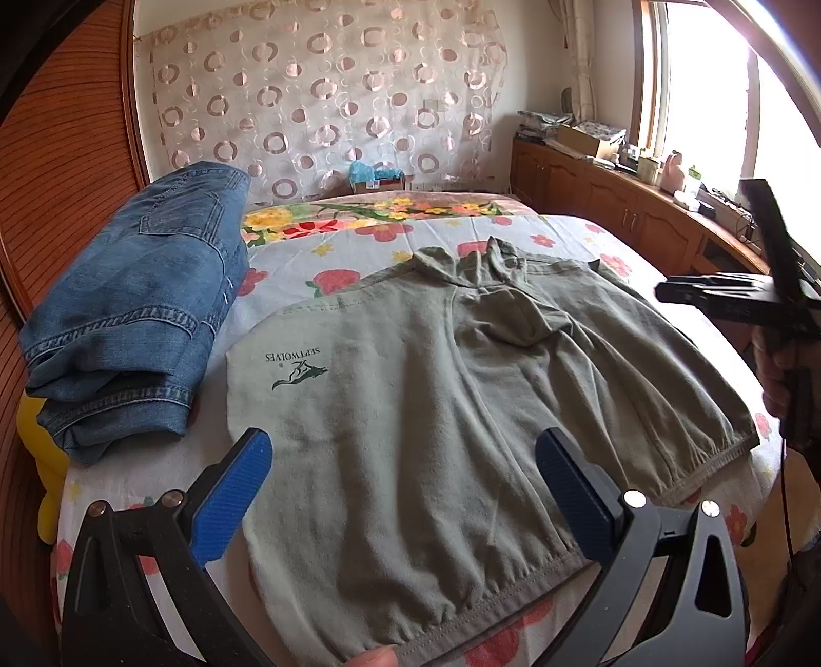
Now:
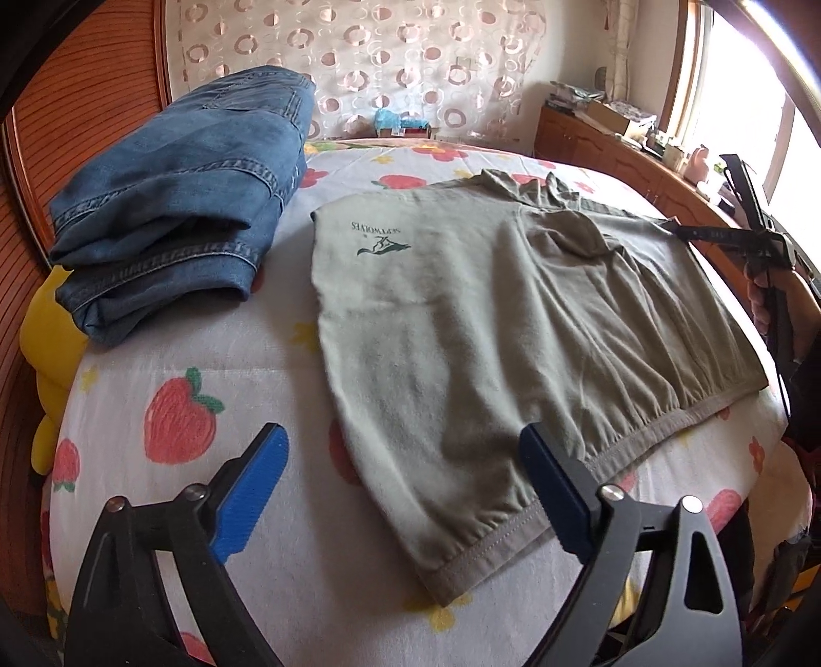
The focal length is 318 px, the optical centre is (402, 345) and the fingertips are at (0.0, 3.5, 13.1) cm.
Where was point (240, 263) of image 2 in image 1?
[172, 407]
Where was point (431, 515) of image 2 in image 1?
[322, 640]
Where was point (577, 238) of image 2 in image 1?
[511, 326]
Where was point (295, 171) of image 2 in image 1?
[220, 294]
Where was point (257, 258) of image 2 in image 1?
[188, 395]
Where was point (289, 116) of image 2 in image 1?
[207, 237]
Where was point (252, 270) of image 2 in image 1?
[184, 409]
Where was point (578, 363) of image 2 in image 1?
[493, 490]
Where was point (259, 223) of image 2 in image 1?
[187, 361]
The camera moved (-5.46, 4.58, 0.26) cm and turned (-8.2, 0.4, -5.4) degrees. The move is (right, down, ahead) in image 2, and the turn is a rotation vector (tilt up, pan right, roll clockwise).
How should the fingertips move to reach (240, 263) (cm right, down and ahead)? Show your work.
Match in image 1: (172, 407)
Lens distortion: too large to triangulate
Estimated depth ≈ 15.0 cm
Right of the camera ≈ -8.6 cm
Down from the camera ≈ -4.3 cm
Offset = (right, down, depth) - fingertips = (-8.6, -4.3, 15.0) - (0.0, 3.5, 13.1) = (-8.6, -7.8, 1.9) cm
Between the fingers? no
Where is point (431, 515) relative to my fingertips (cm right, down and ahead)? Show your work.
Match in image 1: (322, 640)
Lens distortion: too large to triangulate
Estimated depth ≈ 9.9 cm
Right of the camera ≈ 1.0 cm
Down from the camera ≈ 5.9 cm
Offset = (right, down, depth) - fingertips = (1.0, 5.9, 9.9) - (0.0, 3.5, 13.1) = (1.0, 2.4, -3.2) cm
Between the fingers? maybe
